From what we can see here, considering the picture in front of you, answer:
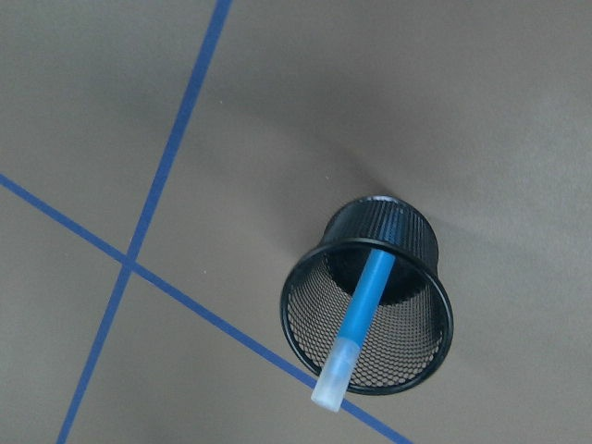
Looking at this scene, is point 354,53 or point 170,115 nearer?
point 354,53

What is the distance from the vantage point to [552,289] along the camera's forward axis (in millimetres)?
293

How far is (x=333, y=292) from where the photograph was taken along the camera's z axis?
1.068ft

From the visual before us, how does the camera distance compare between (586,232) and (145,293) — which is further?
(145,293)

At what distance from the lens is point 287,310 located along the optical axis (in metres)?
0.258

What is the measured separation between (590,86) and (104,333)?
0.443 metres

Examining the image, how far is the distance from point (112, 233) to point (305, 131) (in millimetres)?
202

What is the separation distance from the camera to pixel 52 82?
349mm

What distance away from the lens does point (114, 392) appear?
0.441m

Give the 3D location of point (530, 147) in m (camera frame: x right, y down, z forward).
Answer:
(0.149, -0.046, 0.270)

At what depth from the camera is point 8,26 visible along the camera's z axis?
34.3 centimetres

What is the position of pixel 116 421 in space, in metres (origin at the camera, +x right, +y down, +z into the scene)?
(-0.192, 0.214, 0.453)

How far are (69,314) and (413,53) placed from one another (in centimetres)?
39.2

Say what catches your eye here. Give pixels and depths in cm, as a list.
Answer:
- blue pen [364, 306]: 25.6 cm

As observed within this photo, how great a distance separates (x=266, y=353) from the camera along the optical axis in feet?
1.226

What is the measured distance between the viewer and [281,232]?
0.335 meters

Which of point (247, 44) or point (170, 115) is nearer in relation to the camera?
point (247, 44)

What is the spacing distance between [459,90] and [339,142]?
8.4 centimetres
